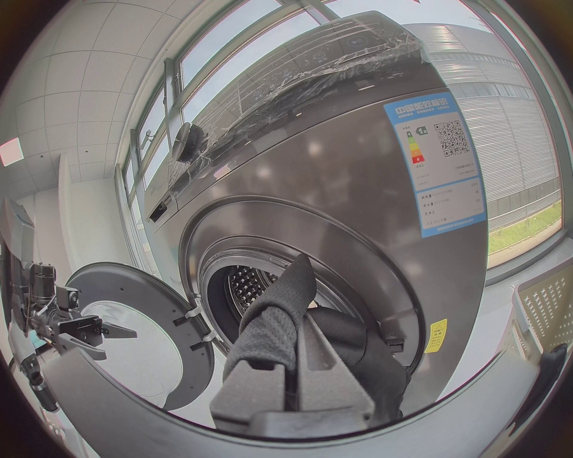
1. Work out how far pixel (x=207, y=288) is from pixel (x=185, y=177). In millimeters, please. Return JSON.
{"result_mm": 201}
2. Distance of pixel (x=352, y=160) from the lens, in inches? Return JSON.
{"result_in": 4.3}
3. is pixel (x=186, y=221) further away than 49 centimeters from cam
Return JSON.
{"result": false}
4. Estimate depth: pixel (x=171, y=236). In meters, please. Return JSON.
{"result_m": 0.276}
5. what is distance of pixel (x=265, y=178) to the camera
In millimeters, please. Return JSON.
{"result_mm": 148}
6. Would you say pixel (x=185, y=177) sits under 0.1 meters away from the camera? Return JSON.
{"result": false}
